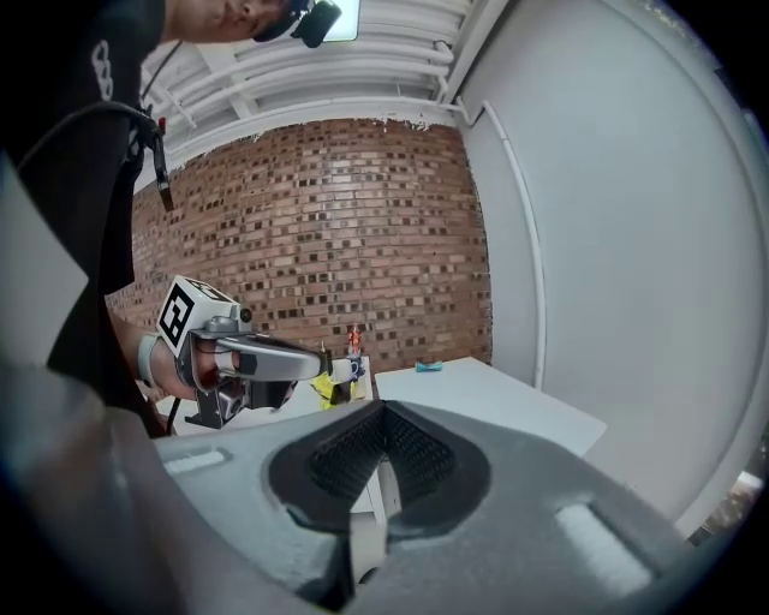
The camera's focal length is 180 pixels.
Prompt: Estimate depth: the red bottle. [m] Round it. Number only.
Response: 0.90

